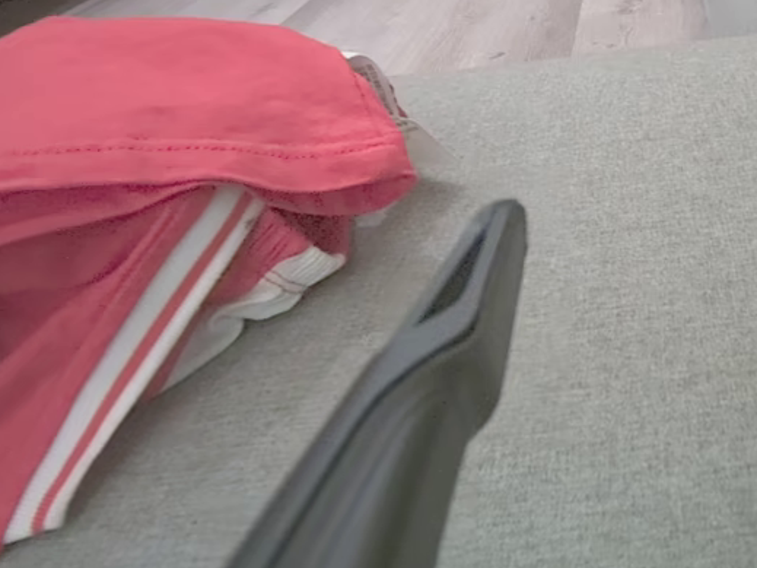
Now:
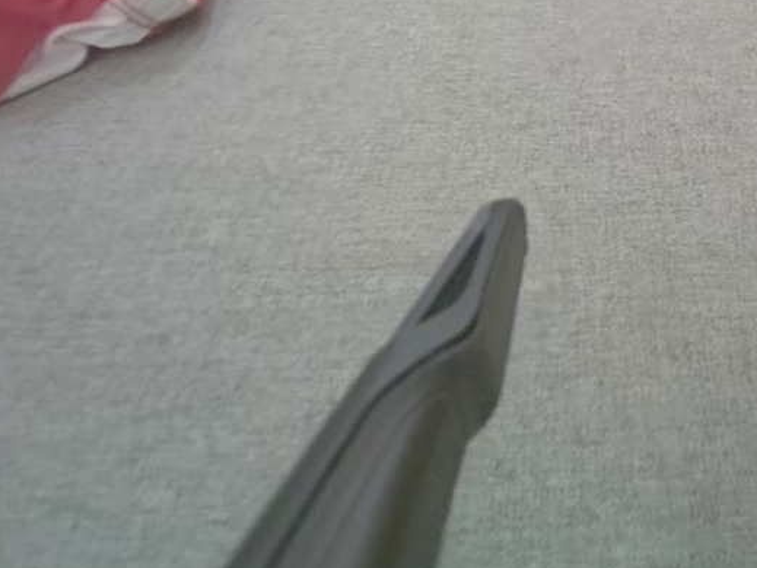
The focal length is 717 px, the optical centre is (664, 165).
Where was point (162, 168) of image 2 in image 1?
hidden
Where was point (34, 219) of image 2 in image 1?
[195, 553]
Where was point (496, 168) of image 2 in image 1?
[664, 450]
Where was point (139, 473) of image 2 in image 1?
out of view
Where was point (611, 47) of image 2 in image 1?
out of view
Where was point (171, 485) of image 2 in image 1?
out of view
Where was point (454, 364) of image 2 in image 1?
on the gripper
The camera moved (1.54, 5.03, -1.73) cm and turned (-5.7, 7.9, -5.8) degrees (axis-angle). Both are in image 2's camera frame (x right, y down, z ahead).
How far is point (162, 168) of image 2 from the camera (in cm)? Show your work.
Match in image 1: hidden, so can't triangulate
Estimated depth ≈ 19.1 cm
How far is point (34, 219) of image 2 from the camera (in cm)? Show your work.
Match in image 1: (195, 553)
Lens distortion: too large to triangulate
Estimated depth ≈ 17.5 cm
